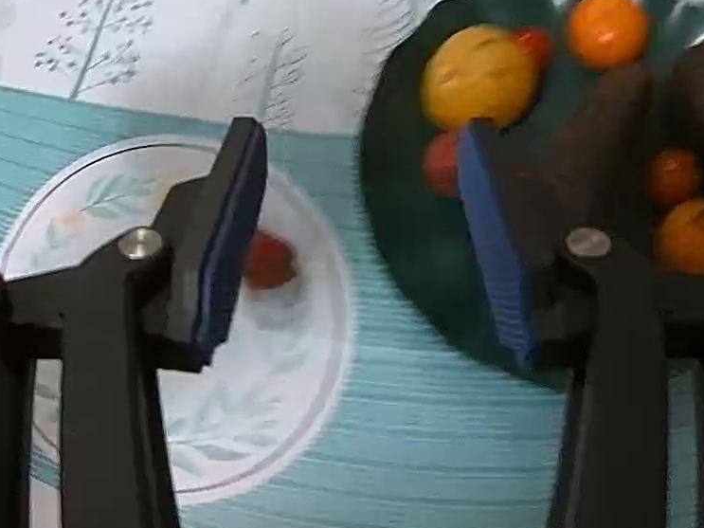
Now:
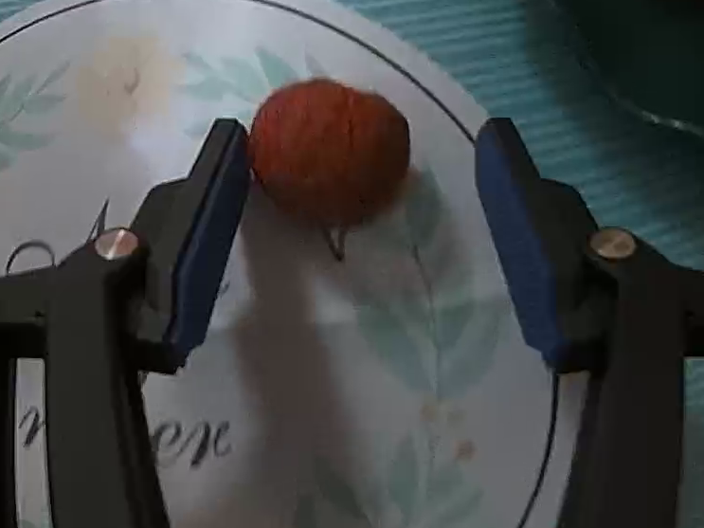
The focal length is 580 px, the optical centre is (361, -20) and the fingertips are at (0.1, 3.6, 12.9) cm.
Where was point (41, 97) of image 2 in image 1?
[141, 189]
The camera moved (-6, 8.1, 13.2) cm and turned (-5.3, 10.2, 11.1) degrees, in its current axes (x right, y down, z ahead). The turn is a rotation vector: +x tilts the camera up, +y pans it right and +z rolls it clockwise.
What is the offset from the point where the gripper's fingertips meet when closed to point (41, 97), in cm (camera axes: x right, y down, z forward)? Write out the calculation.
Match in image 1: (141, 189)
Lens distortion: too large to triangulate
Estimated depth ~ 13.8 cm
Right of the camera ~ -8.7 cm
Down from the camera ~ 3.2 cm
From the fingertips = (right, down, depth) - fingertips = (-8.7, 3.2, 13.8) - (0.1, 3.6, 12.9) = (-8.8, -0.4, 0.9) cm
Between the fingers? no
